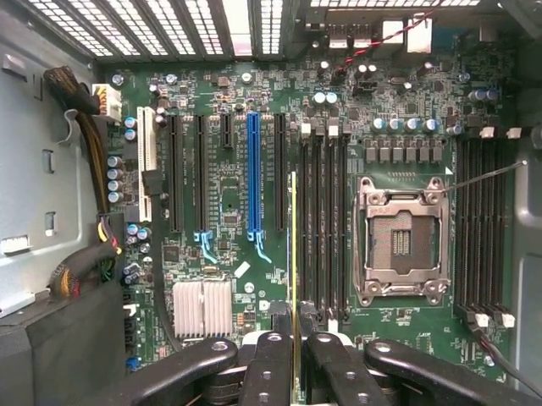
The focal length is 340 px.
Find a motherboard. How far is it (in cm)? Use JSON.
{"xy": [401, 254], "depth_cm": 26.6}
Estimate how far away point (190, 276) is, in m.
0.268
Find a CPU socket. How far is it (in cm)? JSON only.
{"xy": [400, 226], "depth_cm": 26.3}
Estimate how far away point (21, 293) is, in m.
0.178
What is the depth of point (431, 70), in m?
0.260
